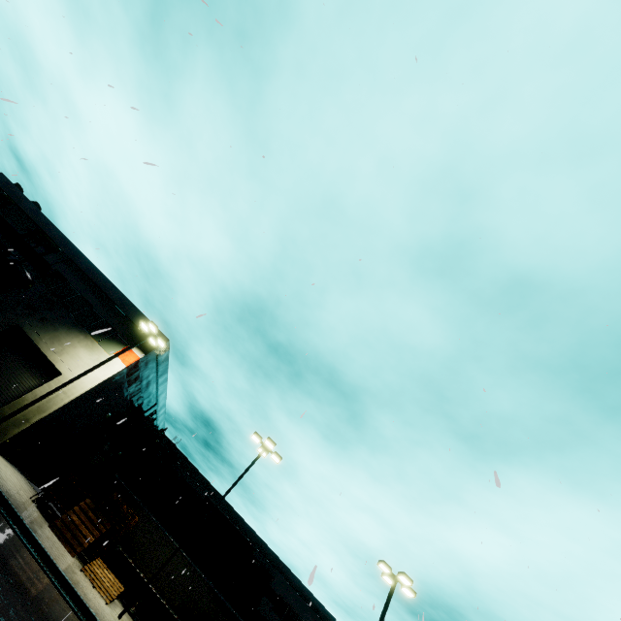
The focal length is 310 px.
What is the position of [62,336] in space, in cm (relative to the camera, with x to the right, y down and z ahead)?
(-1729, 179, 2166)

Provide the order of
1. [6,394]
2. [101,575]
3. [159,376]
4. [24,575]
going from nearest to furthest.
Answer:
[24,575]
[101,575]
[6,394]
[159,376]

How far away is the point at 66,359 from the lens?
2084cm

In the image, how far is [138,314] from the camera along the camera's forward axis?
2441 centimetres

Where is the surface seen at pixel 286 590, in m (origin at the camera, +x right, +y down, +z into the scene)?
(-2.66, 31.33, 34.75)

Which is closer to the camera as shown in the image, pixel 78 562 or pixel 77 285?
pixel 78 562

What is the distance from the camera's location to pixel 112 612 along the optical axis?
13344 millimetres

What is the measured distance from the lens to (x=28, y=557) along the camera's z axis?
10117 millimetres

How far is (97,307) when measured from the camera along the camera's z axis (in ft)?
78.3

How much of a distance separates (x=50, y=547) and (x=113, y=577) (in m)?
4.78

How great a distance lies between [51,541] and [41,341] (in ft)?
43.6

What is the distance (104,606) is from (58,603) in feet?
15.6

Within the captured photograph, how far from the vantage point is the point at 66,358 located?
20.9 m

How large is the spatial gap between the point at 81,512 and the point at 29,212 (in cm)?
2482

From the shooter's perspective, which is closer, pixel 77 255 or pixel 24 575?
pixel 24 575

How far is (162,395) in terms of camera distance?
3056 cm

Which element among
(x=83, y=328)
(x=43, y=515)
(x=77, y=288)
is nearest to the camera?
(x=43, y=515)

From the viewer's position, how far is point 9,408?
18.1 m

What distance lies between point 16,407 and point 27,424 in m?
1.48

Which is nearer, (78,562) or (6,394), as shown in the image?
(78,562)

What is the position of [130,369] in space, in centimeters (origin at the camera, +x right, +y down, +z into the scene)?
(-1302, 425, 2245)

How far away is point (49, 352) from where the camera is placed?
816 inches

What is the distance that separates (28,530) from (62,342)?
13735 mm
